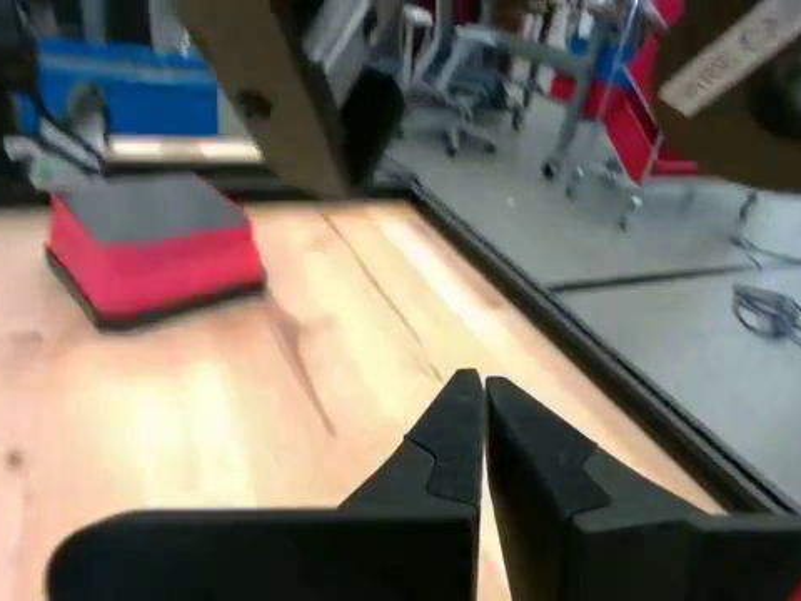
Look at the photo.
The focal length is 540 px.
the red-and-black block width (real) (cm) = 12.9
